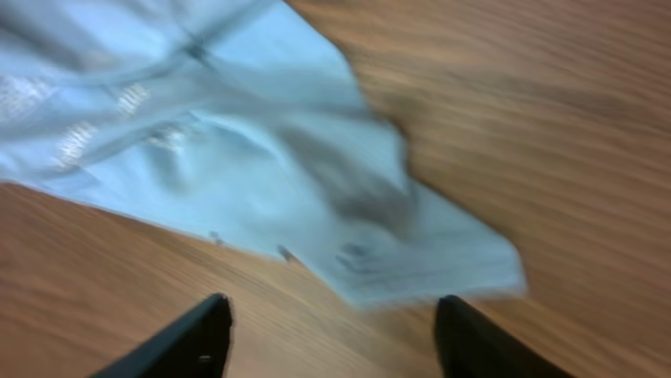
Along the camera's viewing axis, pixel (81,116) is 0.250 m out.
The scene depth at pixel (194,335) is 0.071 m.
The estimated distance from pixel (238,294) to pixel (81,116) is 0.176 m.
Checking pixel (333,47) against pixel (45,16), the one with less depth is pixel (333,47).
The camera sees pixel (211,130) at a depth of 0.230 m.
From where the picture was taken, pixel (294,80) is about 0.212 m away.
Pixel (238,294) appears at a camera distance of 0.248 m.
